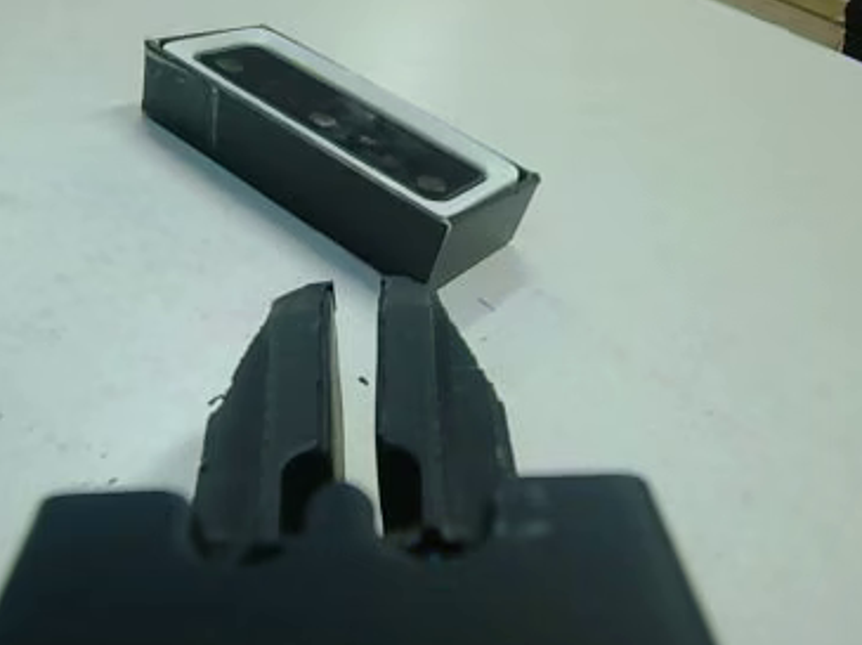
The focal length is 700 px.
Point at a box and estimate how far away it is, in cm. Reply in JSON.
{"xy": [407, 192], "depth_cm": 16.5}
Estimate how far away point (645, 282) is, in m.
0.20
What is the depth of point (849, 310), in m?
0.22
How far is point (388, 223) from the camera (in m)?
0.17
